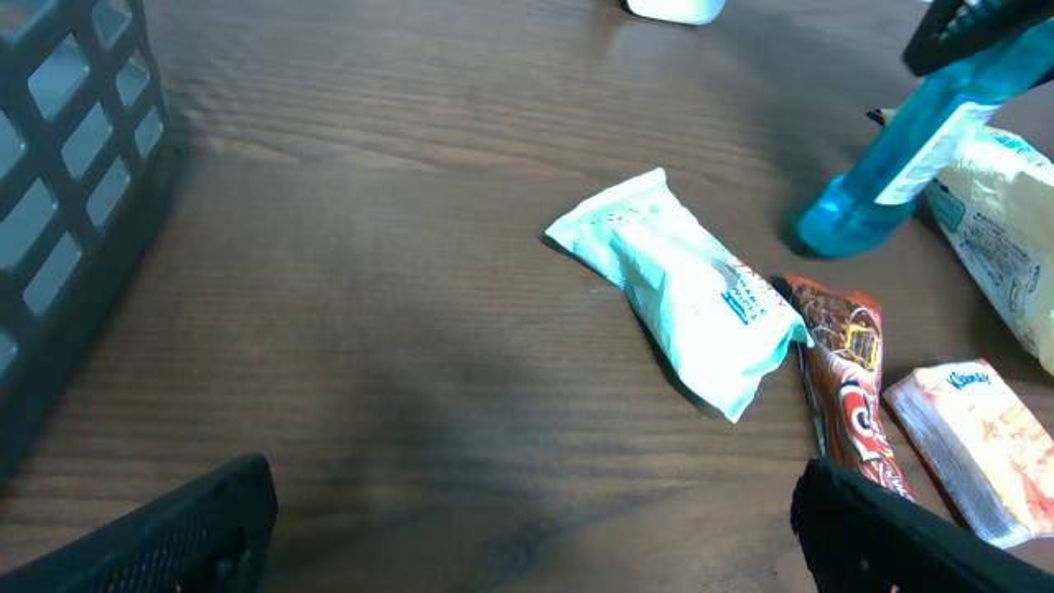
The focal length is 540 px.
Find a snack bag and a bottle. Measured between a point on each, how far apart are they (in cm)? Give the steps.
Snack bag: at (727, 326), depth ≈ 22.9 cm
Bottle: at (865, 205), depth ≈ 27.2 cm
Offset across the image ≈ 10.6 cm
Depth offset = 27.2 - 22.9 = 4.3 cm
Distance = √(offset across the image² + depth offset²) = √(10.6² + 4.3²) = 11.4 cm
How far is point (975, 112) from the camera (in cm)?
23.2
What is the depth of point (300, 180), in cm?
26.9
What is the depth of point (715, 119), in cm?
38.0
